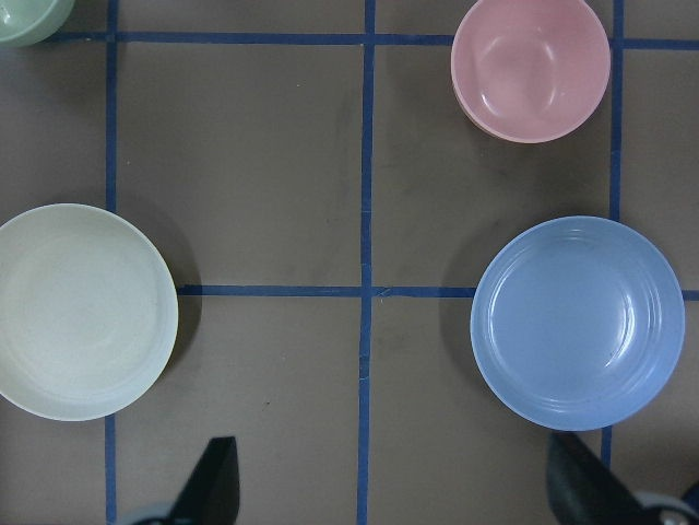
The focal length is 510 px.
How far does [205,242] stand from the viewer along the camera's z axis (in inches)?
19.17

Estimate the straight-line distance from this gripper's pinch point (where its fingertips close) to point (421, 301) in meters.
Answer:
0.34

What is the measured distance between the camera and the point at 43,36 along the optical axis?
45.3 centimetres

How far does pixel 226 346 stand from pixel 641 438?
1.360 feet

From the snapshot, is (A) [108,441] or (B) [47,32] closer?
(B) [47,32]

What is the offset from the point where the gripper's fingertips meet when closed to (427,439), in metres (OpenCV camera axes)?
(0.062, 0.114, 0.334)

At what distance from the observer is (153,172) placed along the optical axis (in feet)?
1.59

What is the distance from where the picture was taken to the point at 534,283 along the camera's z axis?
1.595 feet

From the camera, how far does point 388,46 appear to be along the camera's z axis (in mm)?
483

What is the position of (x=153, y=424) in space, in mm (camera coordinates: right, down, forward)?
(-192, 157, 491)

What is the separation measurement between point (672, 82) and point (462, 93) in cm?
21.6

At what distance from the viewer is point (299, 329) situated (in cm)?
49.0

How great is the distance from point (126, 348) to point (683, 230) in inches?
21.54

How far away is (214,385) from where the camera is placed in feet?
1.61

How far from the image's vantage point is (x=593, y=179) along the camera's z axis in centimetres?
48.8

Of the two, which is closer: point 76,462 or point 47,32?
point 47,32

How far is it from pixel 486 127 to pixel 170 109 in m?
0.29

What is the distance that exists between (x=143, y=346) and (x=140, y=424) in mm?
79

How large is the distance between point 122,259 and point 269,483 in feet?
0.84

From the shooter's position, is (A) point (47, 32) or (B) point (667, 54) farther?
(B) point (667, 54)

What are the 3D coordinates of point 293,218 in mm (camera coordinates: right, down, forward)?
(-56, -42, 487)

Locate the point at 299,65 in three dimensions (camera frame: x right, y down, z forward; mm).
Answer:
(-49, -188, 483)

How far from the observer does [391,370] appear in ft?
1.61

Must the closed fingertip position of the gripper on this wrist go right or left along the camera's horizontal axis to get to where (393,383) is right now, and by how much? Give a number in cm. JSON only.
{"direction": "right", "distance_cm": 2.9}

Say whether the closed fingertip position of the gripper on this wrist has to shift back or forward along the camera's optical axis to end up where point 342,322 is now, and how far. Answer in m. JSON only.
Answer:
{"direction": "forward", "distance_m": 0.330}
